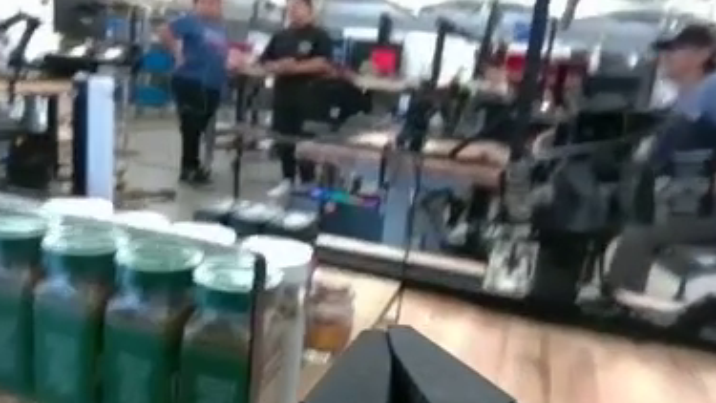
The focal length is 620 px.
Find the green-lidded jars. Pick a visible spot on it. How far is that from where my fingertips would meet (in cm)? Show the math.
Where the fingertips would meet: at (388, 354), depth ≈ 11.0 cm
Green-lidded jars: at (119, 337), depth ≈ 29.9 cm
Ahead = object depth - fingertip depth = 29.9 - 11.0 = 18.9 cm
Right of the fingertips ≈ -11.3 cm
Down from the fingertips ≈ 2.5 cm
Distance = √(ahead² + right² + down²) = √(18.9² + (-11.3)² + 2.5²) = 22.2 cm
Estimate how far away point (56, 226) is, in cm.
33.8
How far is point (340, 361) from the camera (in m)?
0.086
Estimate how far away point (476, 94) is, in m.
2.480
